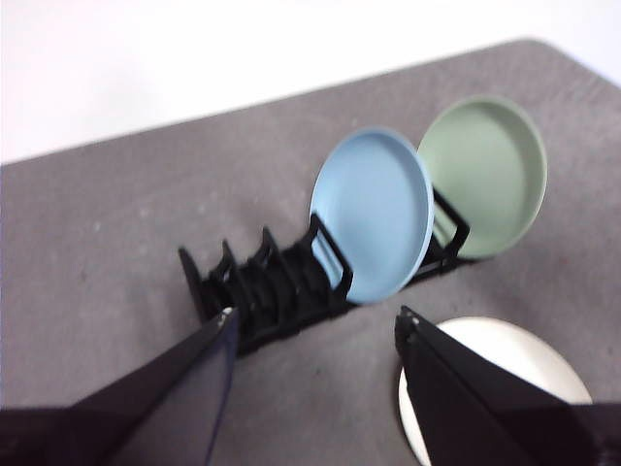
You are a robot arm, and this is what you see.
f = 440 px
- distance camera the counter at pixel x=98, y=234
Answer in mm.
= 623
- Compute the depth of the spot at pixel x=428, y=35 in camera coordinates. Answer in mm.
= 928
- Along the viewing direction, how far away is the yellow plate at pixel x=505, y=352, in mm?
= 515
